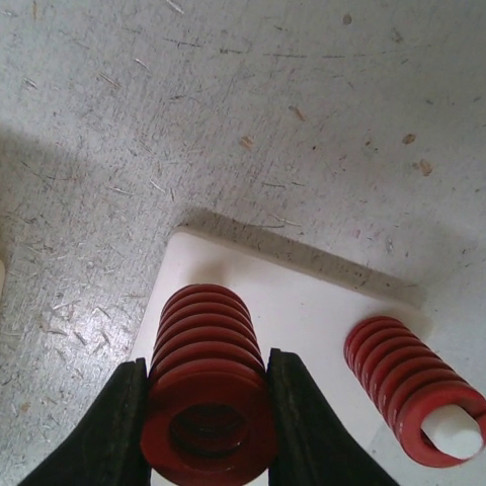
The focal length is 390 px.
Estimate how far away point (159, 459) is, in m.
0.085
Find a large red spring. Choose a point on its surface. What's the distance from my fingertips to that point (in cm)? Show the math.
Where the fingertips would meet: pixel (202, 377), depth ≈ 9.6 cm
Large red spring: pixel (409, 384), depth ≈ 12.5 cm
Ahead = object depth − fingertip depth = 12.5 − 9.6 = 2.9 cm
Right of the fingertips ≈ 6.7 cm
Down from the fingertips ≈ 1.3 cm
Total distance = √(ahead² + right² + down²) = √(2.9² + 6.7² + 1.3²) = 7.4 cm
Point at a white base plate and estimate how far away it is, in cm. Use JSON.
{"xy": [304, 314], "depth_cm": 16.8}
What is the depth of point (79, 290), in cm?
18.0
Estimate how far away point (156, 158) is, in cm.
16.7
